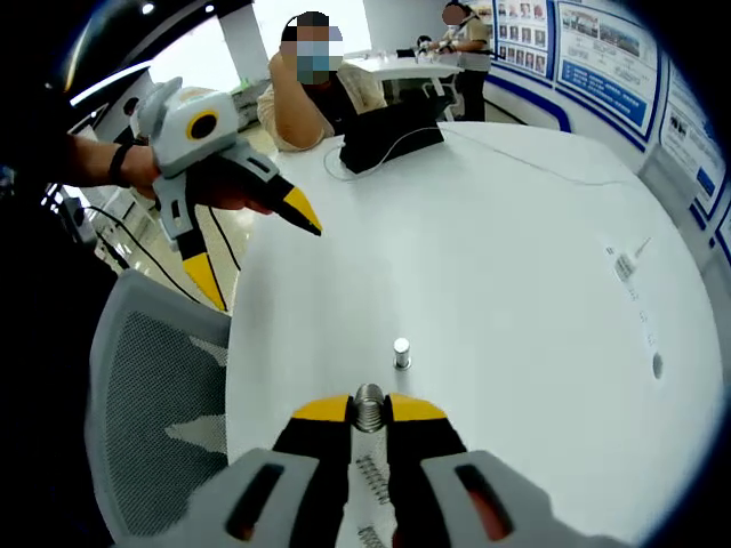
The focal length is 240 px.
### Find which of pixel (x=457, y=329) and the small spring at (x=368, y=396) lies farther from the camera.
Pixel (x=457, y=329).

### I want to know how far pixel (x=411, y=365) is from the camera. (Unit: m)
Approx. 0.220 m.

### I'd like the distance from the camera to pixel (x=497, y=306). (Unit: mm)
Approx. 238 mm.

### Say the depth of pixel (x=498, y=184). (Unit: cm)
Approx. 34.7 cm.

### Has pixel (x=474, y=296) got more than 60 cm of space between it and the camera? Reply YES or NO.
NO.

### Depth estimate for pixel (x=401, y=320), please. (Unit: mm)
Approx. 248 mm.

